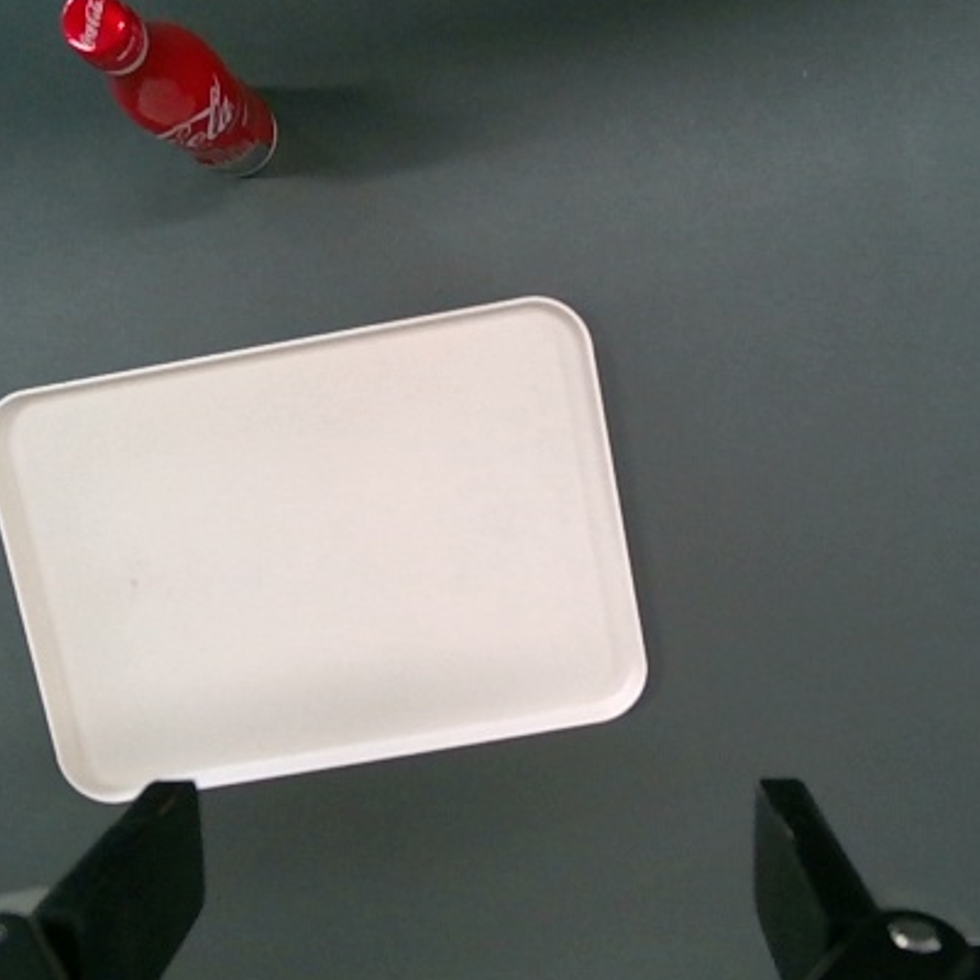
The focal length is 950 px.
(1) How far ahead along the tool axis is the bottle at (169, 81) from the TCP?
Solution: 30.5 cm
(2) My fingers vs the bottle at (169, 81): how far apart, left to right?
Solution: 15.7 cm to the left
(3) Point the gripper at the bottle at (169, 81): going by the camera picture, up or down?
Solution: up
